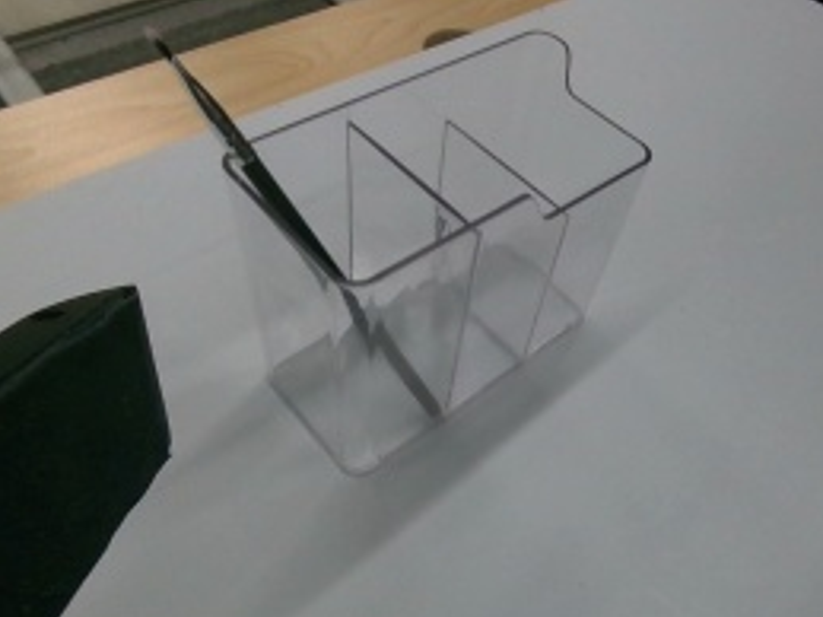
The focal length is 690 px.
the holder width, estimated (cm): 14
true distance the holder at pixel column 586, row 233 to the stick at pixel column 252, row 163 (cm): 11
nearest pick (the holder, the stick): stick
